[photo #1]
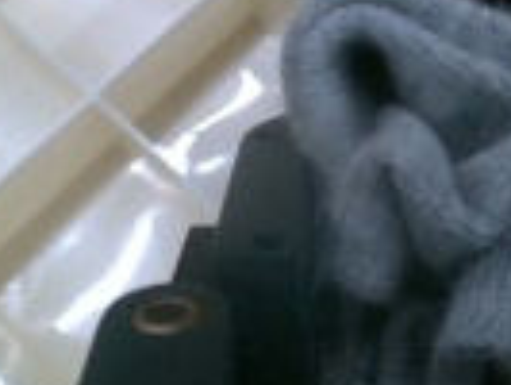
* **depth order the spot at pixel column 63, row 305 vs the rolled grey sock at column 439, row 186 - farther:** the spot at pixel column 63, row 305
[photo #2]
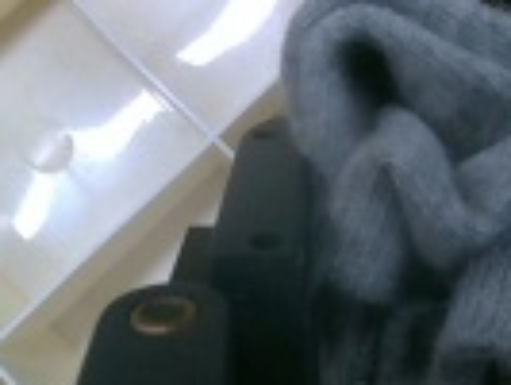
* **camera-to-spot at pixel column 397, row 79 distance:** 9.0 cm
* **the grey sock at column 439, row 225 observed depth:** 8.3 cm
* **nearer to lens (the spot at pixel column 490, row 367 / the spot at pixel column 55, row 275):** the spot at pixel column 490, row 367
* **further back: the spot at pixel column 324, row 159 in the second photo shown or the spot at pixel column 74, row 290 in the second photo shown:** the spot at pixel column 74, row 290 in the second photo shown
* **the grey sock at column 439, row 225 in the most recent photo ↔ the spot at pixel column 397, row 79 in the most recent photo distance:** 1.8 cm
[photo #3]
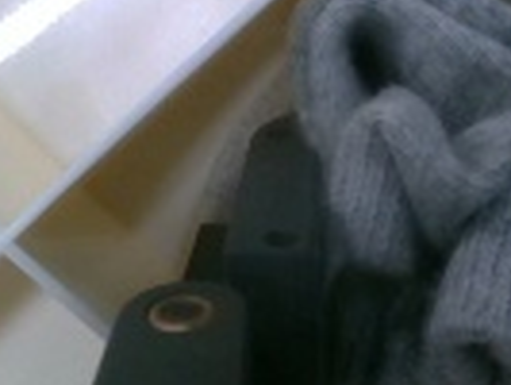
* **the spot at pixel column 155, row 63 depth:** 12.7 cm
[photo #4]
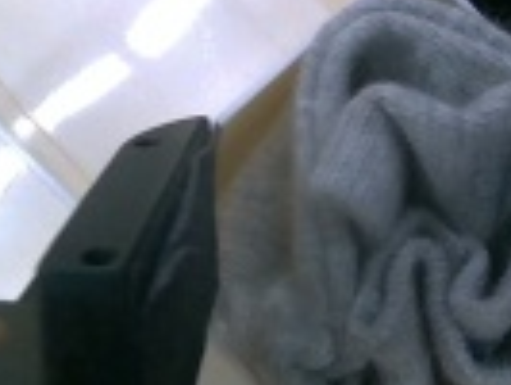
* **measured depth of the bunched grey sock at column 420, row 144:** 8.5 cm
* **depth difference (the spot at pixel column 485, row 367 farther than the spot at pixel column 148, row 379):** 2.6 cm
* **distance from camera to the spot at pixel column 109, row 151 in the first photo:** 24.4 cm
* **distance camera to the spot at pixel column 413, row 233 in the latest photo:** 10.2 cm
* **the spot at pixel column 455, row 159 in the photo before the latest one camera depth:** 8.4 cm
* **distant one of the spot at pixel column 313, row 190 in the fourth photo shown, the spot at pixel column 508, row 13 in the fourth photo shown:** the spot at pixel column 508, row 13 in the fourth photo shown
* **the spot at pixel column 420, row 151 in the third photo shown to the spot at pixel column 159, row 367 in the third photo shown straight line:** 3.4 cm
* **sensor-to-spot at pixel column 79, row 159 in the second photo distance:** 20.9 cm
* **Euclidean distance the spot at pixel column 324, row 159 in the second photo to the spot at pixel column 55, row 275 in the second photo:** 13.1 cm
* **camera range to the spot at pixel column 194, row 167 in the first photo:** 24.8 cm
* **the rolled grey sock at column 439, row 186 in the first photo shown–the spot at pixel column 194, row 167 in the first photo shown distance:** 16.8 cm
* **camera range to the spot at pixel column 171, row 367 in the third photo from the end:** 6.6 cm
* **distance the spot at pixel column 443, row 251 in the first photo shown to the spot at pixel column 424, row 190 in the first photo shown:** 0.7 cm
